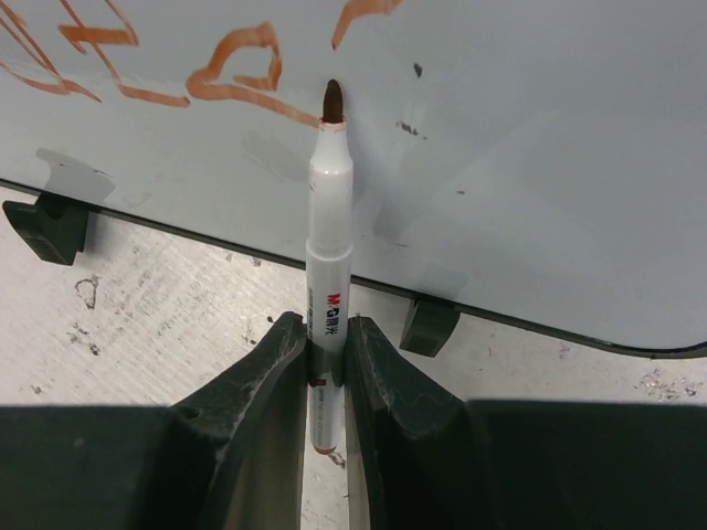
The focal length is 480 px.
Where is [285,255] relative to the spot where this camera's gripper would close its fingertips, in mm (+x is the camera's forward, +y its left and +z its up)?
(7, 14, 21)

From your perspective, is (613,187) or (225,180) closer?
(613,187)

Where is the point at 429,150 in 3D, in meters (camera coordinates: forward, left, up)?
(0.088, -0.014, 0.021)

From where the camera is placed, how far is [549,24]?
0.06 metres

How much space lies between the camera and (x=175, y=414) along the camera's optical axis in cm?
3.4

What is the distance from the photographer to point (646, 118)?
67 millimetres

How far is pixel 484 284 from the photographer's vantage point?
0.440ft

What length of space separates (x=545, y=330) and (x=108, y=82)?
0.14 metres

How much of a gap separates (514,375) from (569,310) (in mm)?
51

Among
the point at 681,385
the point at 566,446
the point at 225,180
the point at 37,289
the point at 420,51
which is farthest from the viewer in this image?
the point at 37,289

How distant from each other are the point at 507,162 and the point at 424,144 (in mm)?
15

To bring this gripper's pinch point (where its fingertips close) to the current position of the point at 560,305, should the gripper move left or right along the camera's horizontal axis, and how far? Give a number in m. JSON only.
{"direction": "right", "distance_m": 0.065}

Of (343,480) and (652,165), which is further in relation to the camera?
(343,480)

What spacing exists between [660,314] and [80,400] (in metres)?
0.21

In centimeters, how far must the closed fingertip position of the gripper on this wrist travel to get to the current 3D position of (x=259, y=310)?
4.7

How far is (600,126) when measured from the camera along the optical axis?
0.232ft

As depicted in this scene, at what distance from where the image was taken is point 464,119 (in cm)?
7.8

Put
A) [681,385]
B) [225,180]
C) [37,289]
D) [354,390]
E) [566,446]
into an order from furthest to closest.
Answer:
[37,289]
[681,385]
[225,180]
[354,390]
[566,446]

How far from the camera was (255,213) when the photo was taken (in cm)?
13.4

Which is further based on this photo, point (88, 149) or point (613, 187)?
point (88, 149)

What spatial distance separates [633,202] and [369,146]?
0.05m

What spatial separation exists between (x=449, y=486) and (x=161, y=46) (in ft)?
0.27

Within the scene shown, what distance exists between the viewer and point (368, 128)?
87 mm

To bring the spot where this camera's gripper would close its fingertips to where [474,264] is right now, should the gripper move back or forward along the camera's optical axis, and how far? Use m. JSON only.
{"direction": "back", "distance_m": 0.024}

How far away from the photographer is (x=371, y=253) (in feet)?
0.45

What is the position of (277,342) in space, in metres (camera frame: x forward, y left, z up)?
(0.111, 0.018, -0.018)

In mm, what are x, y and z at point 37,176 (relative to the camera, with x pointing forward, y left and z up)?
(155, 106, 30)
